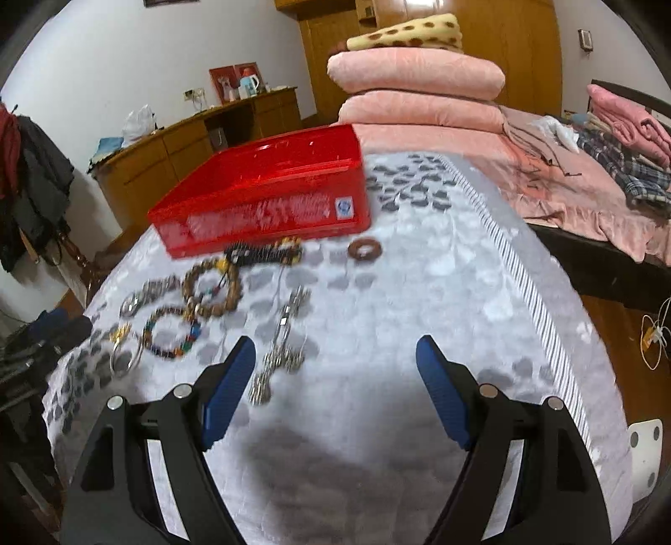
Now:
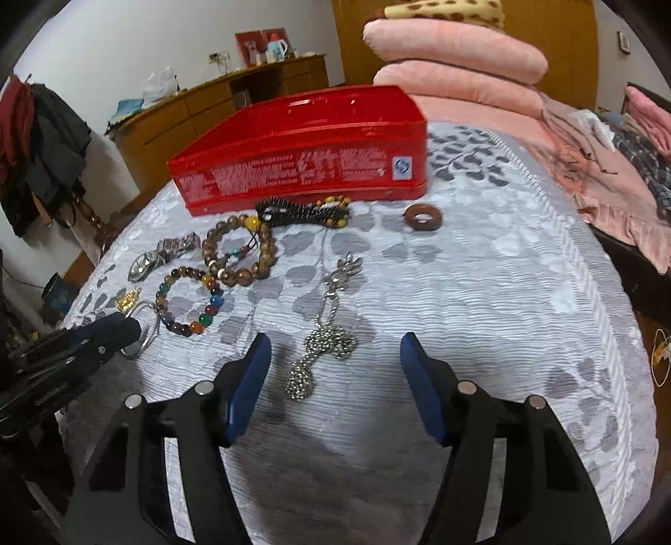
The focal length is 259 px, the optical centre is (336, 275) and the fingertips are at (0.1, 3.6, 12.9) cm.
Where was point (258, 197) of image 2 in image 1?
[226, 241]
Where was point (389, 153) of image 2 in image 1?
[332, 196]
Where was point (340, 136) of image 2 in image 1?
[290, 186]
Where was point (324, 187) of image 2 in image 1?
[281, 230]
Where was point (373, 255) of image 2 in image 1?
[320, 287]
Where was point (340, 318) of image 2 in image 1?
[291, 340]
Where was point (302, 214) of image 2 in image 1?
[262, 255]
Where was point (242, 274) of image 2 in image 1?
[214, 308]
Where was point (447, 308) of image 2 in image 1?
[380, 326]
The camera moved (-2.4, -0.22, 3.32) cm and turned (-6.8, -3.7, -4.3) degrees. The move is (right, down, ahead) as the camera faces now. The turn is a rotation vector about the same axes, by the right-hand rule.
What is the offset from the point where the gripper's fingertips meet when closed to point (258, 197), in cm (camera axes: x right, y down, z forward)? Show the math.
In image 1: (226, 241)
Lens distortion: too large to triangulate
Estimated depth ≈ 22.1 cm
Right of the camera ≈ -7.2 cm
Down from the camera ≈ -7.1 cm
Offset = (right, down, depth) - fingertips = (-7.2, -7.1, 22.1) - (0.1, 3.6, 12.9) = (-7.3, -10.7, 9.2) cm
Between the fingers? no
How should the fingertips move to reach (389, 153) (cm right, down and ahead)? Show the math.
In image 1: (332, 196)
Lens distortion: too large to triangulate
Estimated depth ≈ 17.7 cm
Right of the camera ≈ 4.0 cm
Down from the camera ≈ -9.2 cm
Offset = (right, down, depth) - fingertips = (4.0, -9.2, 17.7) - (0.1, 3.6, 12.9) = (3.9, -12.8, 4.8) cm
Between the fingers? no
